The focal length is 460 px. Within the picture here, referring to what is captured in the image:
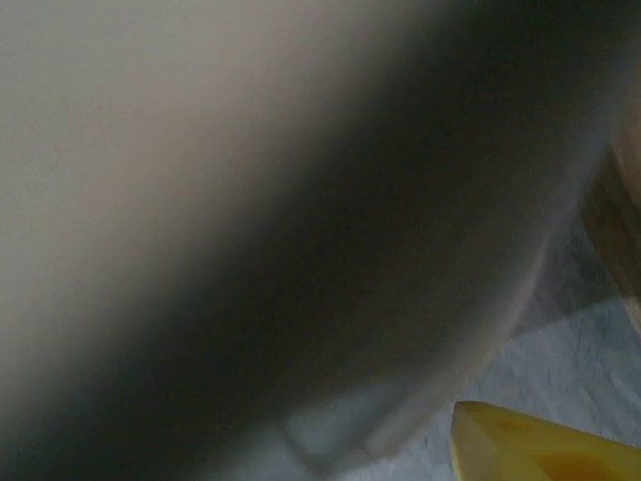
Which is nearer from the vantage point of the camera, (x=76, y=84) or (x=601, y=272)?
(x=601, y=272)

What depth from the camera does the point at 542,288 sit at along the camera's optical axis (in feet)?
0.537

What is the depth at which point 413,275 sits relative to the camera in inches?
6.88

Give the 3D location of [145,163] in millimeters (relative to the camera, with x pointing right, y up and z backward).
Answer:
(-81, 36, -214)

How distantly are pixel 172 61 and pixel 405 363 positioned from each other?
0.174 m

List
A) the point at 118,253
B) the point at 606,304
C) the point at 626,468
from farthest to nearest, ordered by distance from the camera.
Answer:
the point at 118,253 > the point at 606,304 > the point at 626,468

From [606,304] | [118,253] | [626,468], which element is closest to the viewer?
[626,468]

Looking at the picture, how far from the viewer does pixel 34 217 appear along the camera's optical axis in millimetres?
218

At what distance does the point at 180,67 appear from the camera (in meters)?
0.219

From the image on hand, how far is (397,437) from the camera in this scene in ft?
0.546

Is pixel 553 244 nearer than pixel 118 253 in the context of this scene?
Yes

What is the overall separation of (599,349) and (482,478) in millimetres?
103

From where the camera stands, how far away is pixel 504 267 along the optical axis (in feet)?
0.563

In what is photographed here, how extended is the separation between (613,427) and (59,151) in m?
0.257

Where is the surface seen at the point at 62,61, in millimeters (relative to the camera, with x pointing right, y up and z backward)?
(-126, 88, -227)

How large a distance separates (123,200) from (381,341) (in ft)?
0.437

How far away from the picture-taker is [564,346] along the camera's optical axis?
0.156 metres

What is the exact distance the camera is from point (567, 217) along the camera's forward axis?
0.551 ft

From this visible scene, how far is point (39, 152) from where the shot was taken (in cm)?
22.4

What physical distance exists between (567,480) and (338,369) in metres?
0.110

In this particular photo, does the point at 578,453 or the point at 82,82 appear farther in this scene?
the point at 82,82

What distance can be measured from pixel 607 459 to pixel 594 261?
0.369ft

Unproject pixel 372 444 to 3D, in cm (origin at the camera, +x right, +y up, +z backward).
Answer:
(2.0, -7.7, -16.9)
